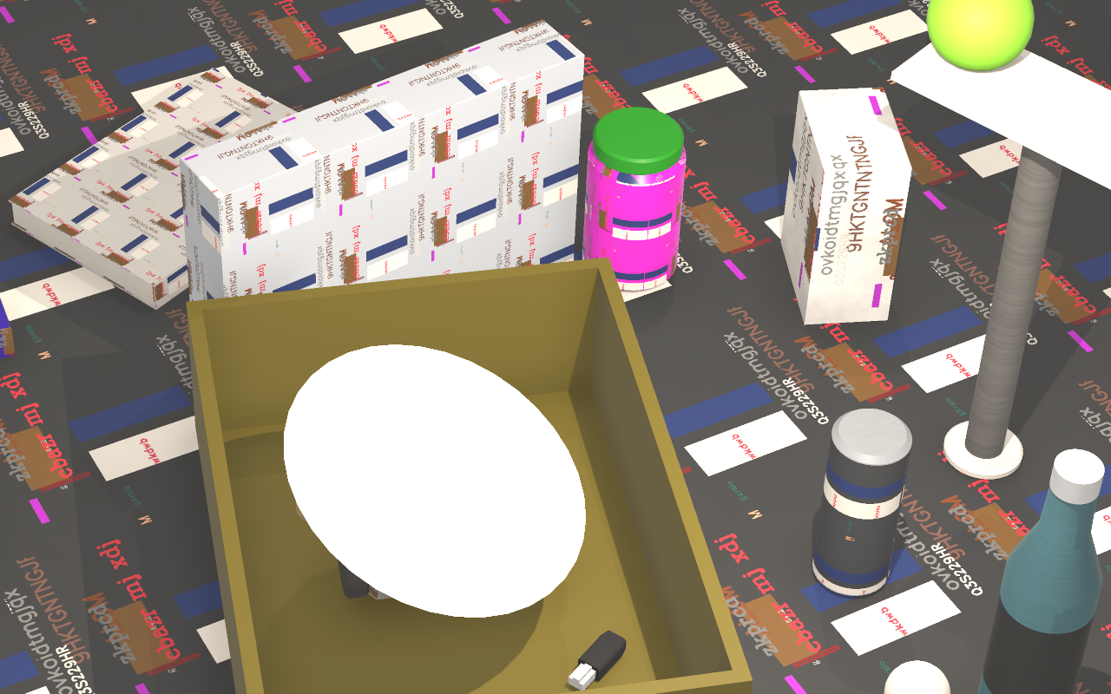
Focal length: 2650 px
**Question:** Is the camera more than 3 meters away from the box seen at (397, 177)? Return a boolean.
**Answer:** False

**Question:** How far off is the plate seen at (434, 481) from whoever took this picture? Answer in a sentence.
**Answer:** It's 1.72 meters away.

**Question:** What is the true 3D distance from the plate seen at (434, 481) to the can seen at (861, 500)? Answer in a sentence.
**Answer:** That's roughly 0.28 meters.

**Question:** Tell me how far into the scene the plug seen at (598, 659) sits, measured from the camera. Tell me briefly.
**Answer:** 1.74 meters or so.

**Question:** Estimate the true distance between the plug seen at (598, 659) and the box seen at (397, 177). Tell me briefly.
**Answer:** About 0.38 meters.

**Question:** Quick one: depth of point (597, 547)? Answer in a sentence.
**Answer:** Point (597, 547) sits about 1.83 meters away.

